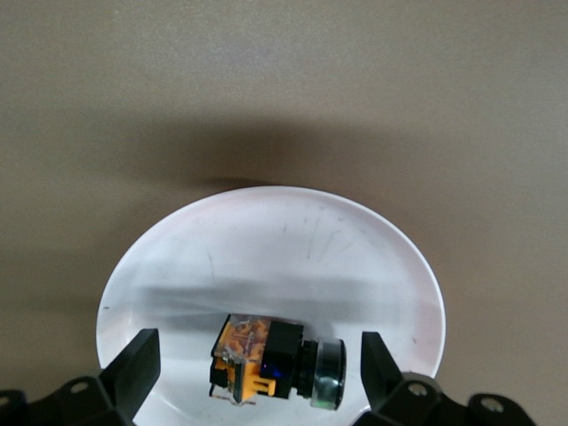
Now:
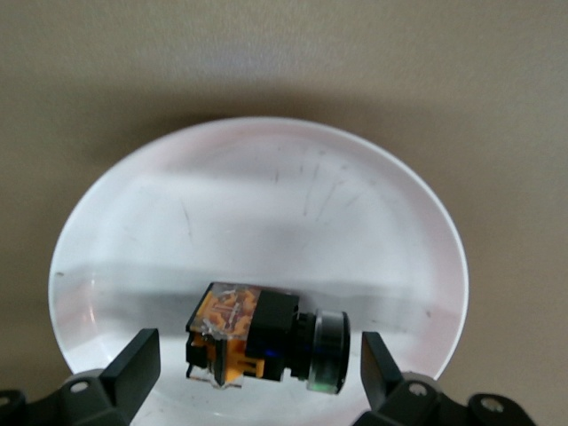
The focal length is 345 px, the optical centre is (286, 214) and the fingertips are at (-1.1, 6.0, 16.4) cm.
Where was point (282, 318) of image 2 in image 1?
[289, 345]
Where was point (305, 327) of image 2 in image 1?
[309, 352]
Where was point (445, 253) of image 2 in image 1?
[425, 290]
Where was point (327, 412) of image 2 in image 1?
out of view
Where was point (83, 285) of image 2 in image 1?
[124, 315]
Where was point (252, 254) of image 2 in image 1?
[264, 289]
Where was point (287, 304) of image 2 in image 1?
[294, 333]
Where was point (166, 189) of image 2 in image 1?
[194, 237]
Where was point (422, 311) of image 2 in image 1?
[409, 337]
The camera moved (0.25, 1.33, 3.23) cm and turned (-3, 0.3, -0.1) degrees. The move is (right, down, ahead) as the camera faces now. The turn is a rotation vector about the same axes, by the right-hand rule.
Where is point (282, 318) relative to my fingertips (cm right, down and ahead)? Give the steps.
Match in image 1: (289, 345)
Lens distortion: small
With the camera's turn undone = (289, 345) rotated by (3, -0.3, 0.1) degrees = (287, 325)
Disparity in y = 325 − 318 = 7 px, too small to triangulate
Estimated depth ≈ 14.6 cm
Right of the camera = (x − centre x) × depth / focal length = (282 − 286) × 14.6 / 345 = -0.2 cm
Down from the camera = (y − centre y) × depth / focal length = (318 − 214) × 14.6 / 345 = 4.4 cm
From the fingertips = (right, down, depth) − fingertips = (-0.2, 4.4, 14.6) − (-1.1, 6.0, 16.4) = (0.9, -1.6, -1.8) cm
Between the fingers? maybe
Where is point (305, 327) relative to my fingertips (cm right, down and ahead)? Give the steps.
Match in image 1: (309, 352)
Lens distortion: small
With the camera's turn undone = (309, 352) rotated by (3, -0.3, 0.1) degrees = (307, 331)
Disparity in y = 331 − 327 = 4 px, too small to triangulate
Estimated depth ≈ 14.5 cm
Right of the camera = (x − centre x) × depth / focal length = (305 − 286) × 14.5 / 345 = 0.8 cm
Down from the camera = (y − centre y) × depth / focal length = (327 − 214) × 14.5 / 345 = 4.7 cm
From the fingertips = (right, down, depth) − fingertips = (0.8, 4.7, 14.5) − (-1.1, 6.0, 16.4) = (1.9, -1.3, -1.9) cm
Between the fingers? maybe
